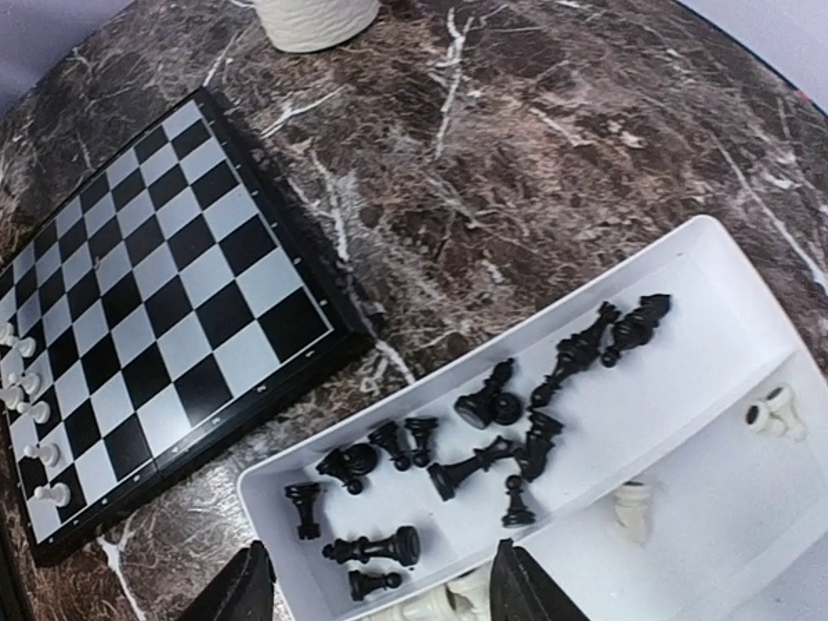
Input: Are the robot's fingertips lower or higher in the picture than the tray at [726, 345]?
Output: lower
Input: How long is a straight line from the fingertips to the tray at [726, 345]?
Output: ~212mm
